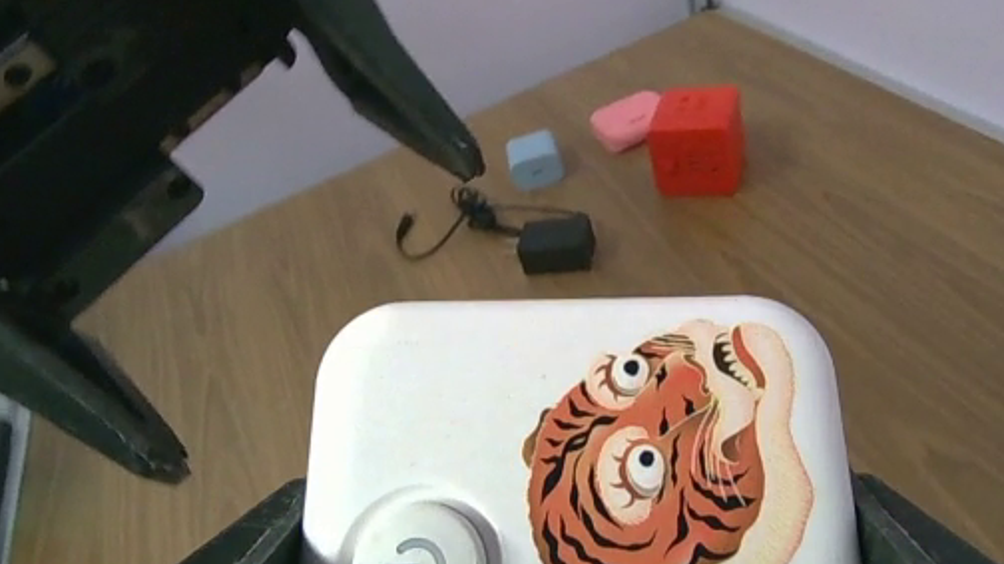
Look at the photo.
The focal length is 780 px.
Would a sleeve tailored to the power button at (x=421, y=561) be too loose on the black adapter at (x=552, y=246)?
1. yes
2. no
2.
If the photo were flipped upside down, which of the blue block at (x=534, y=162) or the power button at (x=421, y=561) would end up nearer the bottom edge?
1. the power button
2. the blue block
2.
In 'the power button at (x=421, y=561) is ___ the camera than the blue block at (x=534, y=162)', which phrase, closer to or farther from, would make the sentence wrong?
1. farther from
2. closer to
1.
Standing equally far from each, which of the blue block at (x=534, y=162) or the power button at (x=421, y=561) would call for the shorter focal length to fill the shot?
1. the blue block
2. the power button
1.
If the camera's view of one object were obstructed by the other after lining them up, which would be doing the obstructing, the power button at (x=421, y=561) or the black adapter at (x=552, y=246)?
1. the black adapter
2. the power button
2.
